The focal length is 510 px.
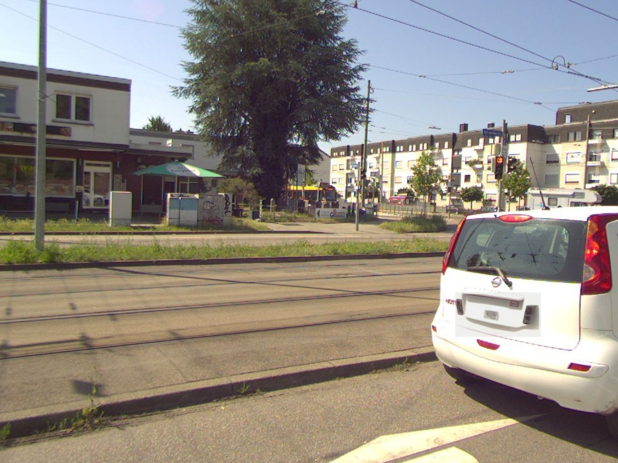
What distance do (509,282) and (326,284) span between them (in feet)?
17.8

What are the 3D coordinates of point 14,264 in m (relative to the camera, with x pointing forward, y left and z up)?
(9.23, 5.30, -0.57)

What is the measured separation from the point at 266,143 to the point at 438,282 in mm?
33571

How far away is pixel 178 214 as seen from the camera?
22301mm

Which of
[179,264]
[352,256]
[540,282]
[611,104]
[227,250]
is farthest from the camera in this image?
[611,104]

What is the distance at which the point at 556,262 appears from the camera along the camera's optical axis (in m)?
3.55

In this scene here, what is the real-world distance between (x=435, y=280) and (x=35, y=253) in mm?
8310

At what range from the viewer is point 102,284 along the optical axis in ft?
26.4

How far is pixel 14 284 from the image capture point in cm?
771

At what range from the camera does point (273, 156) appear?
37954mm

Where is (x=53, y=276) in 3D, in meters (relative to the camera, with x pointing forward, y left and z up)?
(8.50, 4.23, -0.72)

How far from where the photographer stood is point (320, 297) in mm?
7553

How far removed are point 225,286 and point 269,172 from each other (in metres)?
30.4

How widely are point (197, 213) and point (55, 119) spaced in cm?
897

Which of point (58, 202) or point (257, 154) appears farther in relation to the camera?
point (257, 154)

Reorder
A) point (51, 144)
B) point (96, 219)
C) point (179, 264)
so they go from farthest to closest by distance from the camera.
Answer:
point (51, 144) → point (96, 219) → point (179, 264)

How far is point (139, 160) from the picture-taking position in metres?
30.0

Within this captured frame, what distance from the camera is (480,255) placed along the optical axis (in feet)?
14.5

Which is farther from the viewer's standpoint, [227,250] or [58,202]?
[58,202]

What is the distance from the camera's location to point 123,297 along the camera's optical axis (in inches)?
280

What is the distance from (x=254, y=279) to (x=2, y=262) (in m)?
4.51

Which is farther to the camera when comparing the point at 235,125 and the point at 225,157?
the point at 235,125

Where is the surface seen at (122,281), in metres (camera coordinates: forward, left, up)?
(8.43, 3.06, -0.79)
